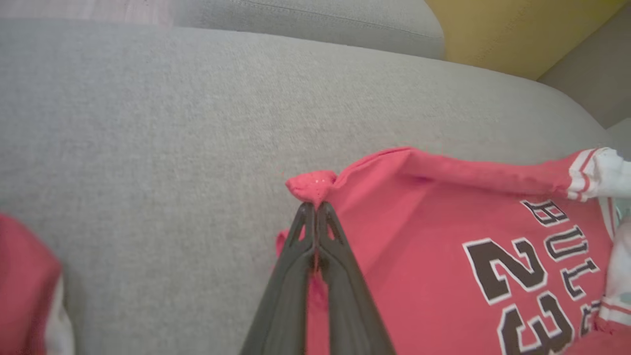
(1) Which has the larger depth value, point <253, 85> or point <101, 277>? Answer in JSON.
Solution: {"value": "point <253, 85>"}
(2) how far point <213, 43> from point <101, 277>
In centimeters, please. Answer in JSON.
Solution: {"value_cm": 22}
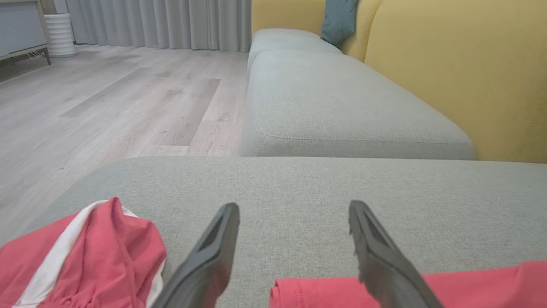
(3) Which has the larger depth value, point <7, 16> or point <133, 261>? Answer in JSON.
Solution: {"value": "point <7, 16>"}
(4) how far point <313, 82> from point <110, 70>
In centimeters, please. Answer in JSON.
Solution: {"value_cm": 219}
